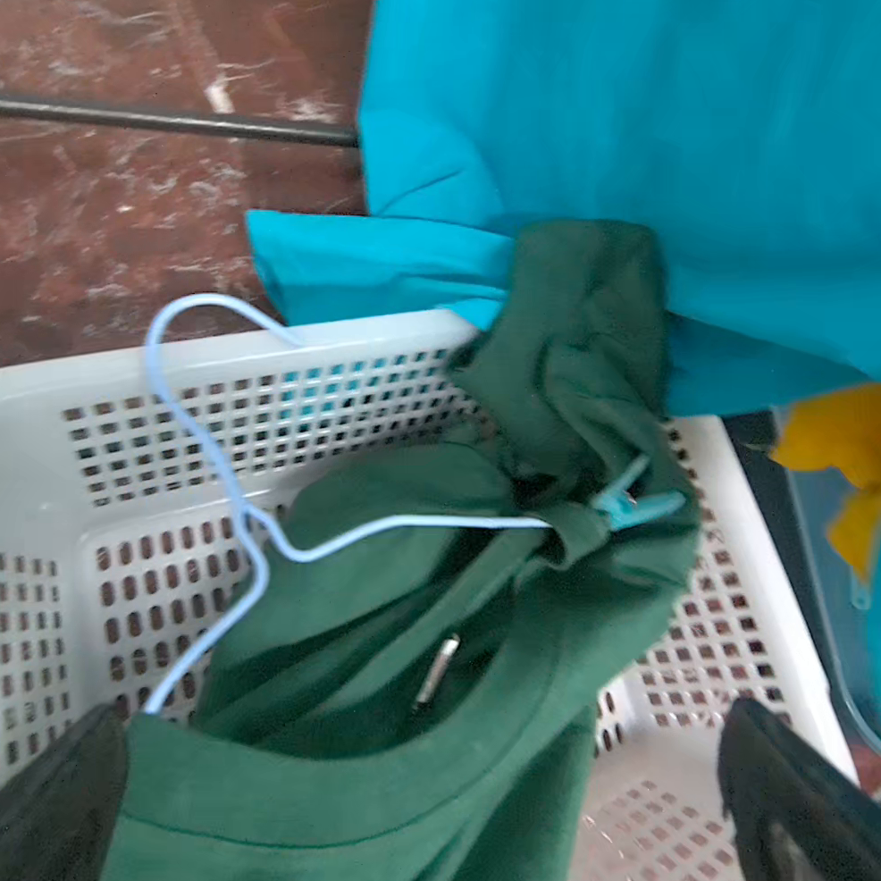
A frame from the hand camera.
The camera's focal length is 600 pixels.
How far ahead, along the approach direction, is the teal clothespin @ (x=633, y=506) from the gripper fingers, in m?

Something like 0.165 metres.

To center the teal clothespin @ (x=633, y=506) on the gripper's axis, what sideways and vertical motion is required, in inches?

The gripper should go 3.9 inches right and 3.4 inches down.

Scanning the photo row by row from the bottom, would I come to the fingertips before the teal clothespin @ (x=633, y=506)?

Yes.

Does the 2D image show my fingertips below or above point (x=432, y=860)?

The fingertips appear above point (x=432, y=860) in the 2D image.

